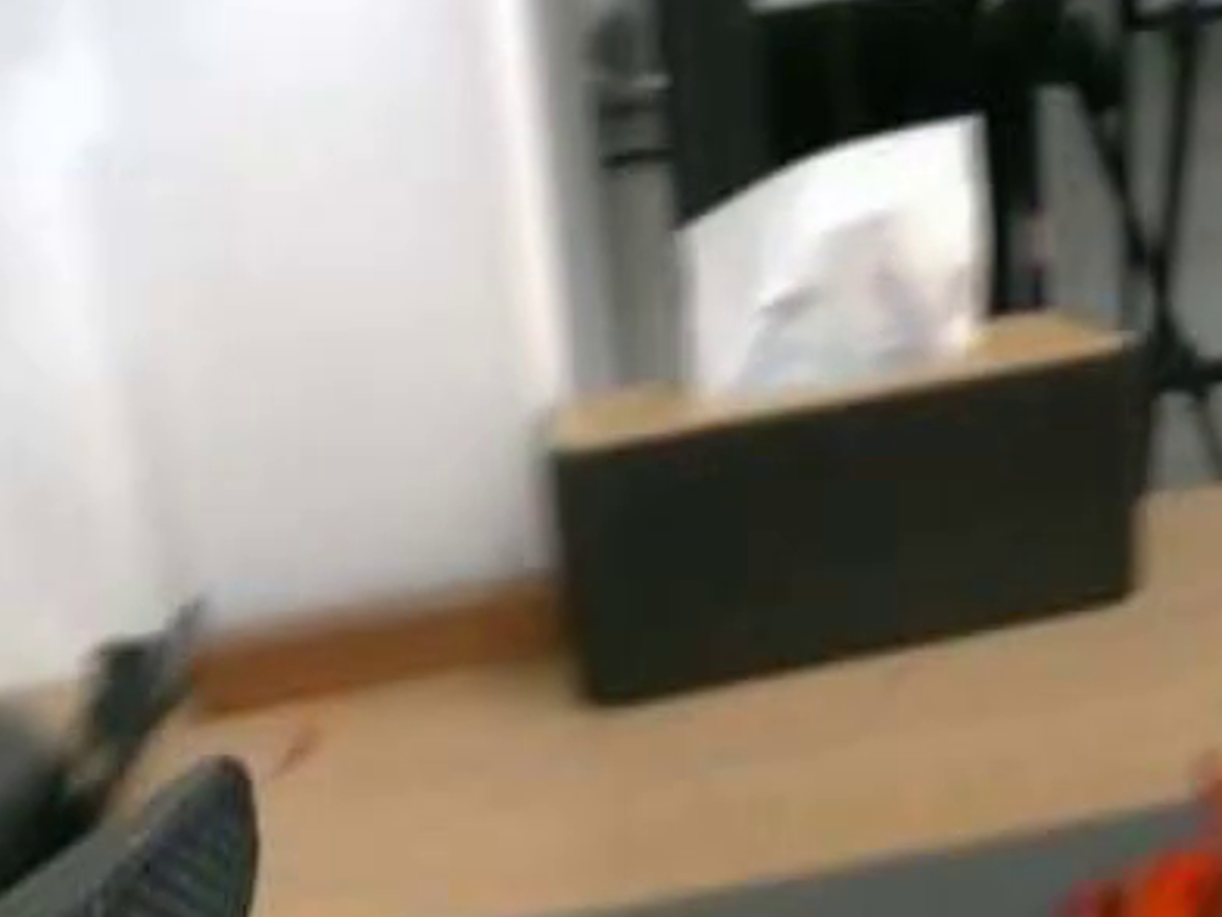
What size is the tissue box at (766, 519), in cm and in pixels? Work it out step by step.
Physical size ~ 22.6 cm
Endpoints: (561, 559), (1143, 448)
Size in the image = sqrt((1143 - 561)**2 + (559 - 448)**2) = 592 px
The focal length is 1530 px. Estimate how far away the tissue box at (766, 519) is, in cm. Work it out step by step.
Distance = focal length * physical size / size in the image = 1530 * 22.6 / 592 = 58.4 cm
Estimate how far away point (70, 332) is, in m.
0.640
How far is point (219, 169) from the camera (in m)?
0.598
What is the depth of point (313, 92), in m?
0.593
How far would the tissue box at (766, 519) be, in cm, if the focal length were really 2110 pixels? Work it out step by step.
Distance = focal length * physical size / size in the image = 2110 * 22.6 / 592 = 80.6 cm
